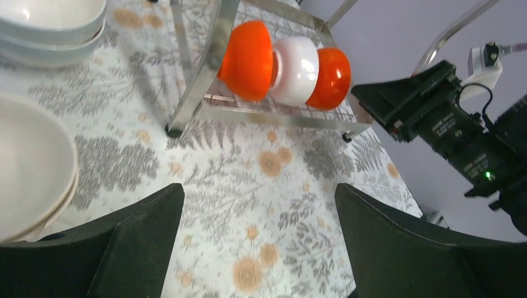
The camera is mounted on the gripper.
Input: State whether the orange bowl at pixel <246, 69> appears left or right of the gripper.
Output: left
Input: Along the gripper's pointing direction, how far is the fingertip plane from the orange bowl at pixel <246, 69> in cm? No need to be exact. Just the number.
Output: 22
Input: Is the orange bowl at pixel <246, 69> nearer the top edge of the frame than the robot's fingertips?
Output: yes
